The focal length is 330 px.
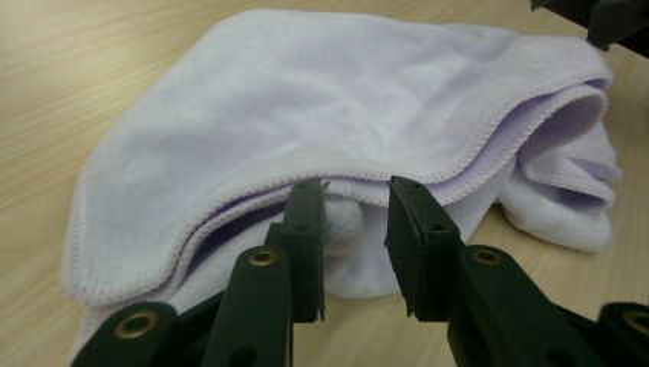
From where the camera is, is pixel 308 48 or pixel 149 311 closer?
pixel 149 311

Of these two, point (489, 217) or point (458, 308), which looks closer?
point (458, 308)

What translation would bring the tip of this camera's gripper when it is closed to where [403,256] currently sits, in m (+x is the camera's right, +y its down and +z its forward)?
(0.010, 0.011, -0.029)

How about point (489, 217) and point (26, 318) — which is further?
point (489, 217)

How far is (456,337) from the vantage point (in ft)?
0.23

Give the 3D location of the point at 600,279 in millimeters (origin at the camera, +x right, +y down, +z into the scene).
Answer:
(159, 55, 190)

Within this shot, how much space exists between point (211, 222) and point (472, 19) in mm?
353

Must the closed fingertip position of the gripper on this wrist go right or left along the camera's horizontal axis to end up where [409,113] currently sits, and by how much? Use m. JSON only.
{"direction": "right", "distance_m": 0.040}

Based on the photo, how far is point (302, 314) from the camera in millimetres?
73

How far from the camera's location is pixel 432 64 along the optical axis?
0.673 ft

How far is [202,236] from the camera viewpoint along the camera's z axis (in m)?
0.11

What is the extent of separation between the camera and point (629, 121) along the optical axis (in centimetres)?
28.6

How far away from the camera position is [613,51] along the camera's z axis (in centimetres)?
35.3

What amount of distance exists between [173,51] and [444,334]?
0.796 ft

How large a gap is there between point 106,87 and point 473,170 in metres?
0.21

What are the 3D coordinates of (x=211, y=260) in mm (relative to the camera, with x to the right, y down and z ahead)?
(-36, 25, 106)

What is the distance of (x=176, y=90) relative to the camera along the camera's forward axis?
171mm

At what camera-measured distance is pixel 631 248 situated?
0.681 ft

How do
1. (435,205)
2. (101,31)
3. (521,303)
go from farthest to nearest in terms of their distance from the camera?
1. (101,31)
2. (435,205)
3. (521,303)

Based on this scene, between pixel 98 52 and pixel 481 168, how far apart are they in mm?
242

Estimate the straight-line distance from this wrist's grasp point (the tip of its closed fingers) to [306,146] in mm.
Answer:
52

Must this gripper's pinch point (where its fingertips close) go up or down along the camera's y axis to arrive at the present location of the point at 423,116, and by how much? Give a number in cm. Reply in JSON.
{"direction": "up", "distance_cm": 4.5}

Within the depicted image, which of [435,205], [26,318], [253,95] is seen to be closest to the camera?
[435,205]

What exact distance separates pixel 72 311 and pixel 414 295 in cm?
13.8

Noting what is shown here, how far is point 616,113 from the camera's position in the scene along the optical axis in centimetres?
28.9

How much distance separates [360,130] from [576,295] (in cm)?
14.9

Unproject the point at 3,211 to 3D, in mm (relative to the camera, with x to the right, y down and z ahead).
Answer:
(-146, 13, 150)
